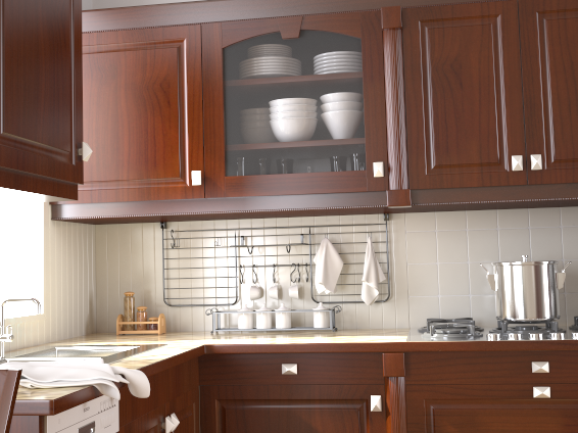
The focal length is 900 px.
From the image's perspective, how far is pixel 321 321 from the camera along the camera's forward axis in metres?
3.43

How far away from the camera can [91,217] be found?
10.7 feet

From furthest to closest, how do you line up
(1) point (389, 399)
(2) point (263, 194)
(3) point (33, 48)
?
1. (2) point (263, 194)
2. (1) point (389, 399)
3. (3) point (33, 48)

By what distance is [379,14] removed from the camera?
312cm

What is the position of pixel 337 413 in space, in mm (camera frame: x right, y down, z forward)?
(157, 637, 2961)

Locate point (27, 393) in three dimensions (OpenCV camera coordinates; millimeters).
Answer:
(-550, 372, 1897)

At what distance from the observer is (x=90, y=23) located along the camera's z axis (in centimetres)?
331

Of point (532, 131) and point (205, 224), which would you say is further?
point (205, 224)

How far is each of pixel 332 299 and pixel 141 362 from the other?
1223 millimetres

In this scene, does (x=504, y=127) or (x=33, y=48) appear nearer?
(x=33, y=48)

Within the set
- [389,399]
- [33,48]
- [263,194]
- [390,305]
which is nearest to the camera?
[33,48]

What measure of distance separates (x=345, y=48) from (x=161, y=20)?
0.69 meters

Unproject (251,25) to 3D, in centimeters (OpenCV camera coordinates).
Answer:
(-13, -68, 319)

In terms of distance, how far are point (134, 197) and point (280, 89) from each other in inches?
25.6

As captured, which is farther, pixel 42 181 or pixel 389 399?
pixel 389 399

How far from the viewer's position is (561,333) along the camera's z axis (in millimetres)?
2880

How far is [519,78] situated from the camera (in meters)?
3.04

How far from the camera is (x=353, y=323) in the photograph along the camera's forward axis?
354cm

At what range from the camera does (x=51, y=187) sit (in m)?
2.25

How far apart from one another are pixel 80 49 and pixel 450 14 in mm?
1325

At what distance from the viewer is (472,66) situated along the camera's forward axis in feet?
10.1

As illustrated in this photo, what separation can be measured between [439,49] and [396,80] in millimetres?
182

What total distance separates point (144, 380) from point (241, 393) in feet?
2.86
